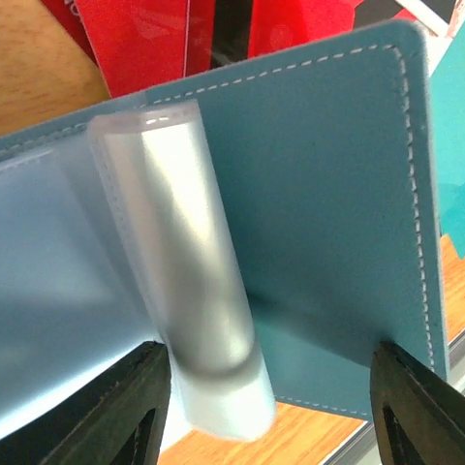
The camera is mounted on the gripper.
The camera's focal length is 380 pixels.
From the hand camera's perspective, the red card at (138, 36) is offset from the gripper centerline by 7.4 cm up.
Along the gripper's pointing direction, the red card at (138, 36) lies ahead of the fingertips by 3.3 cm.
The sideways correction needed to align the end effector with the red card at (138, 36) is 3.3 cm to the left.
